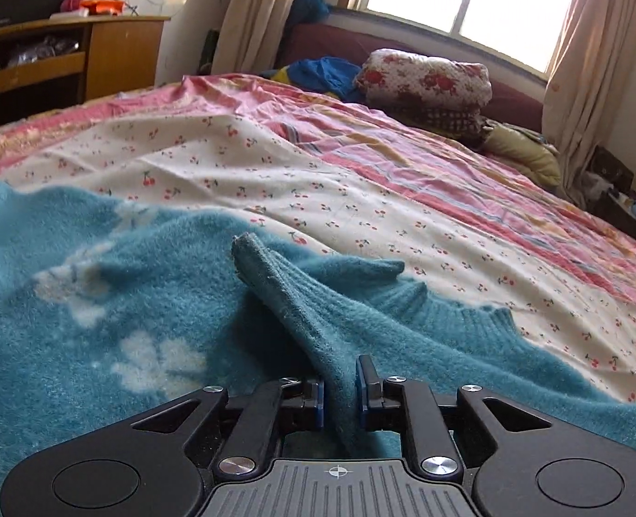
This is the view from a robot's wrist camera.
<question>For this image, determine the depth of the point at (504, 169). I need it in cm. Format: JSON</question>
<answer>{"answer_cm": 90}</answer>
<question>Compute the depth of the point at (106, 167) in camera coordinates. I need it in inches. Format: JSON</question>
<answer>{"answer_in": 13}</answer>
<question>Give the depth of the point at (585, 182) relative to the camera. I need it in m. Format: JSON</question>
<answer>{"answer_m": 1.43}</answer>
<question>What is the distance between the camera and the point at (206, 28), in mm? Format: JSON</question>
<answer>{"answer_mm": 1824}</answer>
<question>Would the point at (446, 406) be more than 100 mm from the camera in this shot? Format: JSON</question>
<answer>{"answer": false}</answer>
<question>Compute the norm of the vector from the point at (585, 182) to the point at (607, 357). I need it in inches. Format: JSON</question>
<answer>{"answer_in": 68}</answer>
